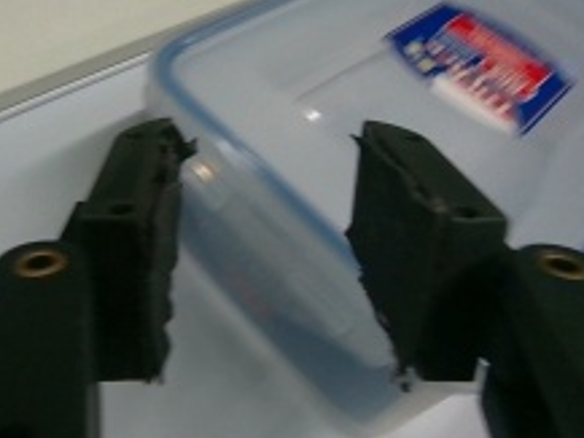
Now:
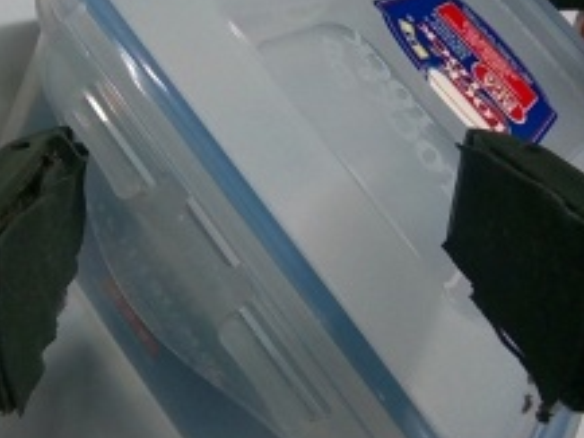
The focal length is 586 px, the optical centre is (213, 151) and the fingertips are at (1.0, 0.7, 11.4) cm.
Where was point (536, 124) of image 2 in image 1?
[547, 97]
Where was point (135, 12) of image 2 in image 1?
[205, 95]
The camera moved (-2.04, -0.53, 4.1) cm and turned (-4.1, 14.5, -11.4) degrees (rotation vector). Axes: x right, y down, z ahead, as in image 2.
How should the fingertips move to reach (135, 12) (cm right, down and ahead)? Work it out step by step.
Match in image 1: (205, 95)
Lens distortion: small
Corrected for the turn = (205, 95) rotated by (4.1, -14.5, 11.4) degrees = (69, 34)
Shift in x = 69 - 135 = -66 px
Pixels from centre = 69 - 213 = -144 px
Depth = (focal length · move right - pixels from centre · move ahead) / shift = (586 · (-2.04) - (-144) · 4.1) / (-66) = (-1195.44 - (-590.4)) / (-66) = -605.04 / (-66) = 9.2 cm
Right of the camera = (x - centre x) · depth / focal length = (135 - 213) · 9.2 / 586 = -1.2 cm
Down from the camera = (y - centre y) · depth / focal length = (12 - 151) · 9.2 / 586 = -2.2 cm
From the fingertips = (right, down, depth) - fingertips = (-1.2, -2.2, 9.2) - (1.0, 0.7, 11.4) = (-2.2, -2.9, -2.2) cm
Would closing now pinch that exact spot? no
